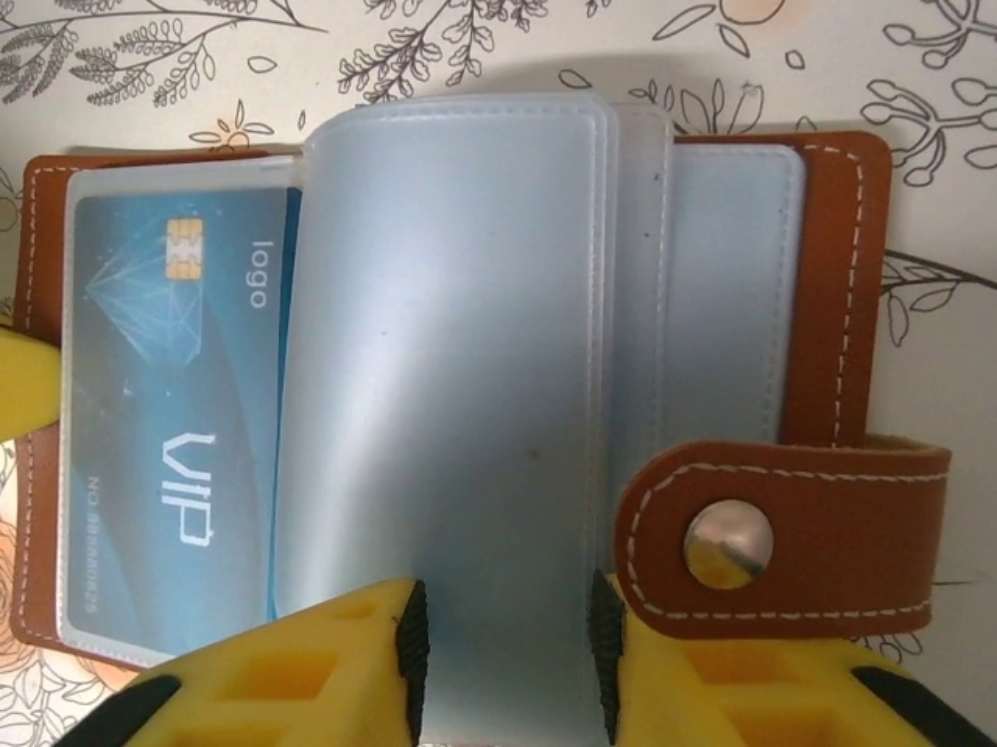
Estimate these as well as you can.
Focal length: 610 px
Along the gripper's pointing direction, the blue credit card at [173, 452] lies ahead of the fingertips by 2.5 cm.
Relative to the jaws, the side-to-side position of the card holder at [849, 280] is 4.5 cm right.
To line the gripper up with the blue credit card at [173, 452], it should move 6.1 cm left and 1.2 cm up.
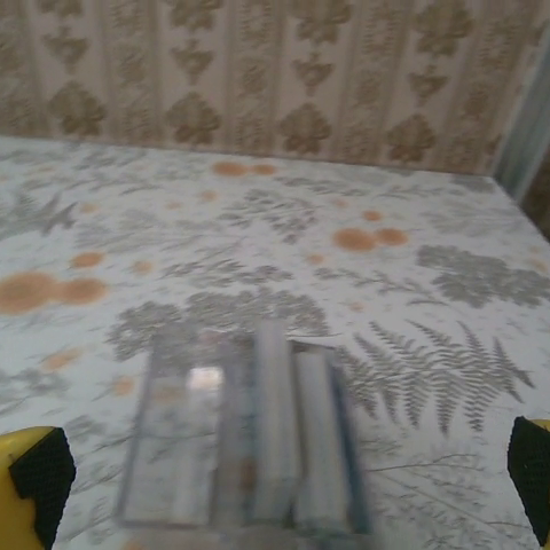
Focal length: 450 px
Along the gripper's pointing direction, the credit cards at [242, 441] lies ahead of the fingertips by 12.0 cm.
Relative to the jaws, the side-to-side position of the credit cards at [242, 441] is 2.5 cm left.
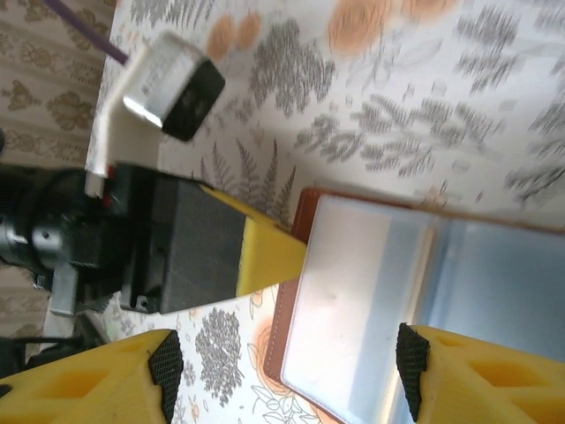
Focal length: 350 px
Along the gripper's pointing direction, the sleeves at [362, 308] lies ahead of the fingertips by 4.7 cm.
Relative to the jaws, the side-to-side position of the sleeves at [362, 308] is 3.3 cm right.
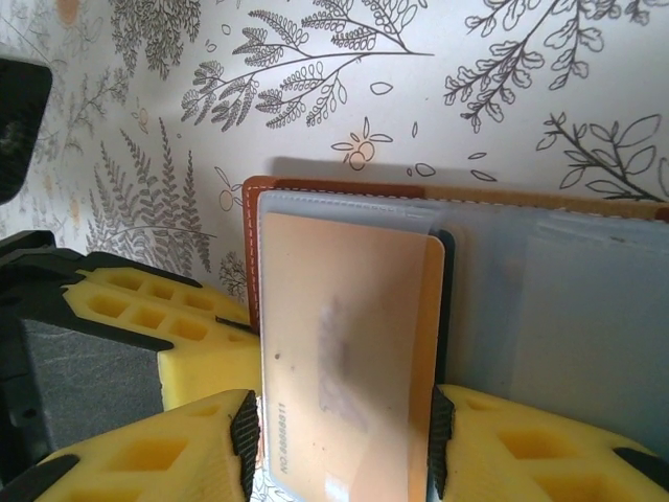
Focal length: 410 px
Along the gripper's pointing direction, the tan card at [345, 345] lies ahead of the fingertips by 1.2 cm.
